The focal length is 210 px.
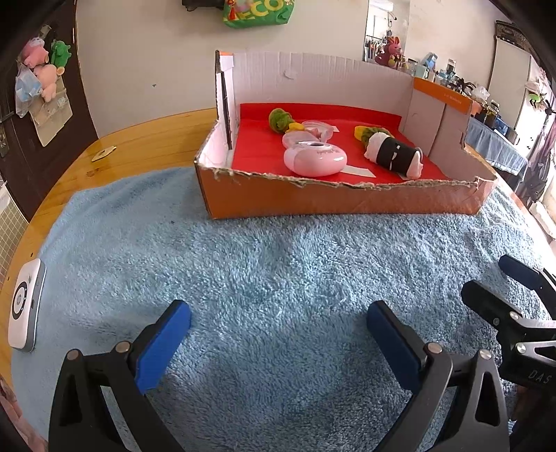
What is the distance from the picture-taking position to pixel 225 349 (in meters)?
0.096

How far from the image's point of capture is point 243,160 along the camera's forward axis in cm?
19.6

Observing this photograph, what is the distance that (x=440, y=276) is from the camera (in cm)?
12.1

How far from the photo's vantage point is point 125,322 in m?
0.098

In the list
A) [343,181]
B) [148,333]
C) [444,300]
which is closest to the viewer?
[148,333]

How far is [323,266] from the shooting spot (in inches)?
5.03

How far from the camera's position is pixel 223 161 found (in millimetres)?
179

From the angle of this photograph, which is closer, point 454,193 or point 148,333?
point 148,333

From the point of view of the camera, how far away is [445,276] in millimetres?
121

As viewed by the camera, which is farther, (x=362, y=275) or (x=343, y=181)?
(x=343, y=181)

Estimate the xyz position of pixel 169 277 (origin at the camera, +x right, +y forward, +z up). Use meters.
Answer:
(-0.069, 0.120, -0.022)

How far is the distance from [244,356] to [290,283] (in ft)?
0.159

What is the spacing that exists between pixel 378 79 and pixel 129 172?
0.368 meters

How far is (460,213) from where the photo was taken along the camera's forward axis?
16.0 centimetres

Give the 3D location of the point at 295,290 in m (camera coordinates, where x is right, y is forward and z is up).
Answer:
(0.009, 0.117, -0.027)

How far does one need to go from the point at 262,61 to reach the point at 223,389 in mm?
332

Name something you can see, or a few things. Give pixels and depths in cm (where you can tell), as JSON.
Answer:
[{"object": "round dial", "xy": [19, 305]}, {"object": "round wooden table", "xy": [139, 143], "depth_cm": 27.0}, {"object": "white-and-black rolled plush", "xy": [394, 155], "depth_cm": 17.8}, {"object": "pink oval plastic case", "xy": [315, 160], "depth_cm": 15.5}, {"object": "fluffy light-blue towel", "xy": [278, 264], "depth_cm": 12.7}, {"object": "clear pink round lid", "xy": [318, 128]}]

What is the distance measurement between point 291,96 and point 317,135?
0.317 feet
